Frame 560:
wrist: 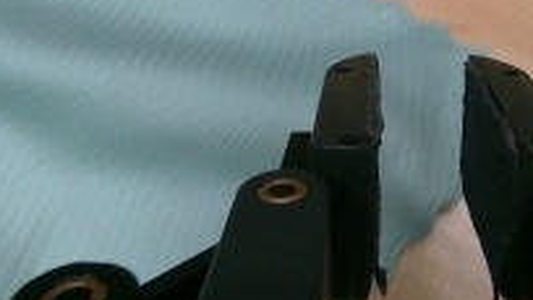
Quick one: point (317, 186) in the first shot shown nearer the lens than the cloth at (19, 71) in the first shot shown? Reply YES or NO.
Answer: YES
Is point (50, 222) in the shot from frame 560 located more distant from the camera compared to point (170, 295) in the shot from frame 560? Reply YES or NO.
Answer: YES
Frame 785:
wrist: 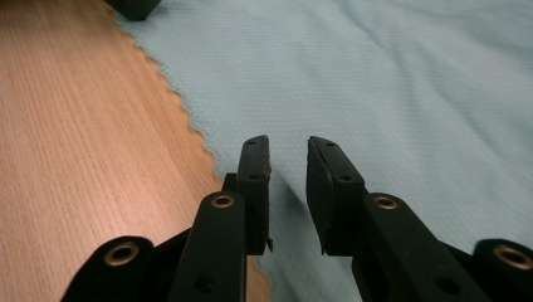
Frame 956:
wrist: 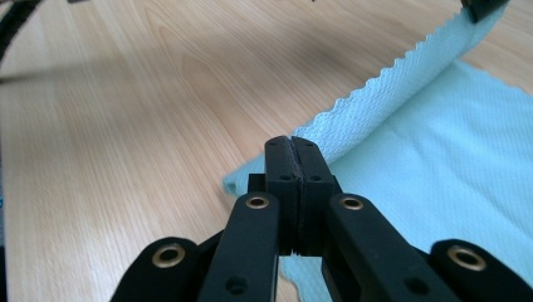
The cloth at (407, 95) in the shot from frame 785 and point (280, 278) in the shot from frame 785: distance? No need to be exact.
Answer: 11 cm
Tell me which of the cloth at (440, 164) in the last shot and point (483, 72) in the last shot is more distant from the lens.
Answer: point (483, 72) in the last shot
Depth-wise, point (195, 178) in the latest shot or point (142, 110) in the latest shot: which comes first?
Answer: point (195, 178) in the latest shot
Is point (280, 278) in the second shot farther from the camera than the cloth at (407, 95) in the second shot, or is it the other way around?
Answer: the cloth at (407, 95) in the second shot
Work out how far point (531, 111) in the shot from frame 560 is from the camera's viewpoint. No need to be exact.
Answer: 8 cm
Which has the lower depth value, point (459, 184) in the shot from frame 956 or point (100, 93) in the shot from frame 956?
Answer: point (459, 184) in the shot from frame 956
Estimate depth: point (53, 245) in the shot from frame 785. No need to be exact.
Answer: 11 cm
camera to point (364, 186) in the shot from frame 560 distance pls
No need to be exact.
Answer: 8 cm
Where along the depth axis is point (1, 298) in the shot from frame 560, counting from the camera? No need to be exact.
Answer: 14 cm
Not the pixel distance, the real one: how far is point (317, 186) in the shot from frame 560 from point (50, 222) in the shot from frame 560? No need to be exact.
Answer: 9 cm
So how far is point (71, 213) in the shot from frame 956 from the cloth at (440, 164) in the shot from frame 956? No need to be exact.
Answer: 22 cm
